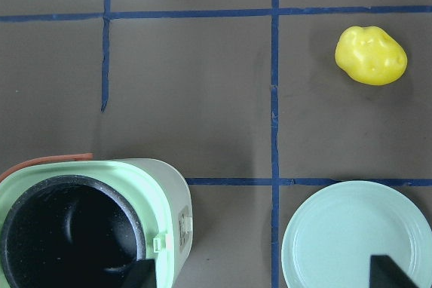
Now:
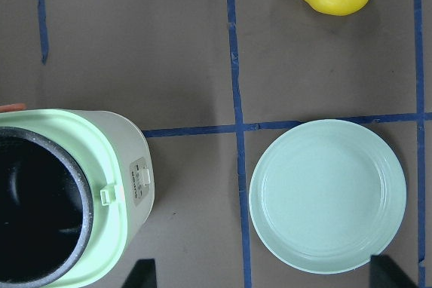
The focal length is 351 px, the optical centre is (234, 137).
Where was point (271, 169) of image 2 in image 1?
[304, 224]
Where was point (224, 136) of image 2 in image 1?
[260, 188]
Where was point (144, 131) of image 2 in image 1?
[186, 179]
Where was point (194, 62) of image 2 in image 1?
[237, 119]
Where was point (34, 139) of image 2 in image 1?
[101, 188]
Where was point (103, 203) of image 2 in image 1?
[155, 251]
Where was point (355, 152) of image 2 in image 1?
[386, 214]
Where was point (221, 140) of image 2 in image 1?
[257, 192]
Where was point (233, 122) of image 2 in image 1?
[269, 176]
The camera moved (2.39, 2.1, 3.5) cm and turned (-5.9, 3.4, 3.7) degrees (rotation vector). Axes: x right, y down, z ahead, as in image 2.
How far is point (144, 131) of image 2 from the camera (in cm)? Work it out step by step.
In image 1: (186, 179)
Lens distortion: small
Without the rotation = (186, 179) rotated by (5.9, -3.4, -3.7) degrees = (167, 147)
Shift in x = 167 - 144 = 23 px
Pixels from centre = 167 - 234 = -67 px
Depth = (focal length * move right - pixels from centre * move ahead) / shift = (351 * 2.39 - (-67) * 3.5) / 23 = (838.89 - (-234.5)) / 23 = 1073.39 / 23 = 46.7 cm
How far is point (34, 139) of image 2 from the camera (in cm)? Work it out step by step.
In image 1: (101, 188)
Lens distortion: small
Without the rotation = (101, 188) rotated by (5.9, -3.4, -3.7) degrees = (81, 162)
Shift in x = 81 - 34 = 47 px
Pixels from centre = 81 - 234 = -153 px
Depth = (focal length * move right - pixels from centre * move ahead) / shift = (351 * 2.39 - (-153) * 3.5) / 47 = (838.89 - (-535.5)) / 47 = 1374.39 / 47 = 29.2 cm
